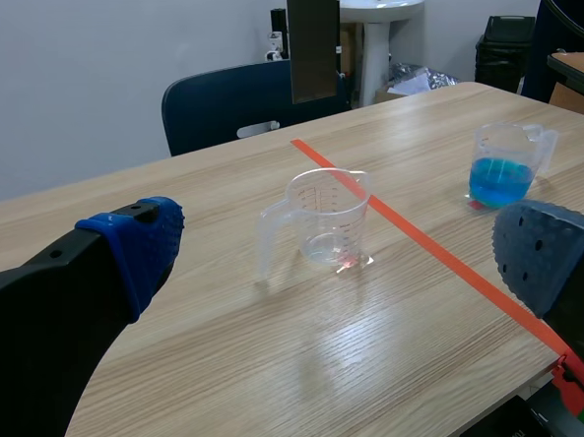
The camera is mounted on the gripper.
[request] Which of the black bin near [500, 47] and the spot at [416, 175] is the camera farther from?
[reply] My answer is the black bin near [500, 47].
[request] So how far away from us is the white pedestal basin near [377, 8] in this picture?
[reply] Looks like 229.9 cm.
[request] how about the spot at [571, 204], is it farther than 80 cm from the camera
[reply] Nope
